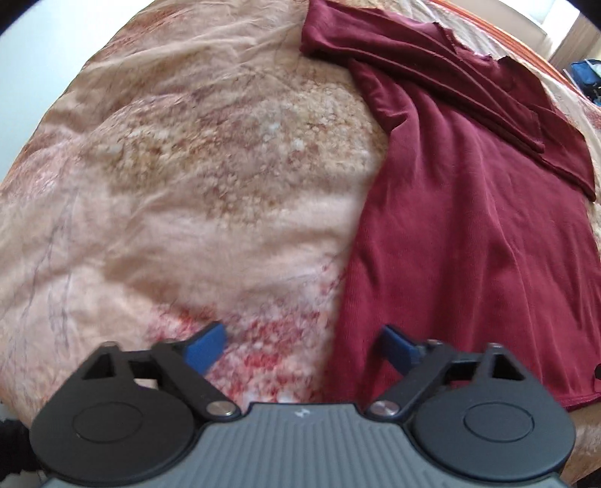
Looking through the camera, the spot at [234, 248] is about 16.6 cm away.
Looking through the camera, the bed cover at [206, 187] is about 17.9 cm away.
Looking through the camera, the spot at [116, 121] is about 20.0 cm away.
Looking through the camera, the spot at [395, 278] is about 16.9 cm away.
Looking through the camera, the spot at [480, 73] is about 28.5 cm away.
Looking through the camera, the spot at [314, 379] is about 14.3 cm away.
